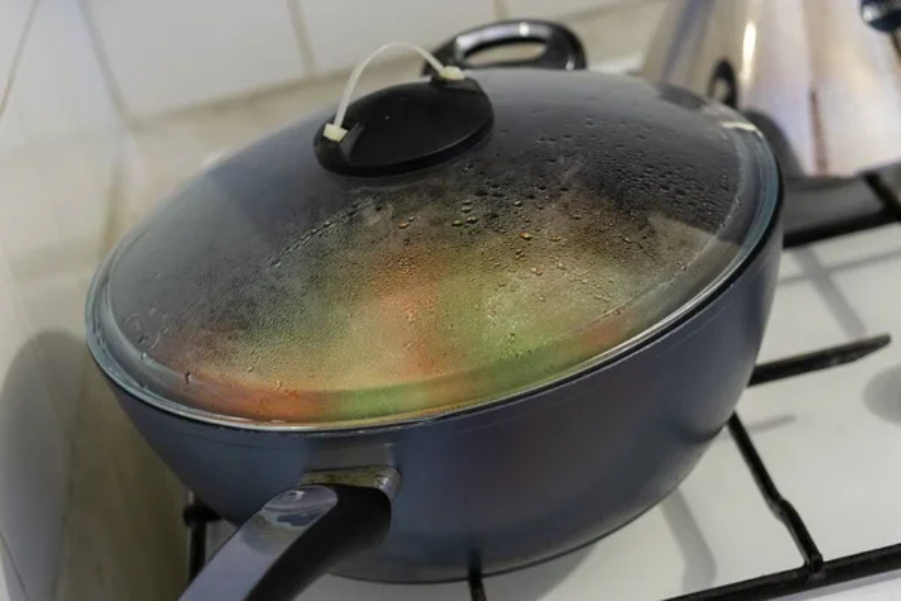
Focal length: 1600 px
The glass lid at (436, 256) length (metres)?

0.280

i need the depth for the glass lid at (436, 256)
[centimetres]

63.0

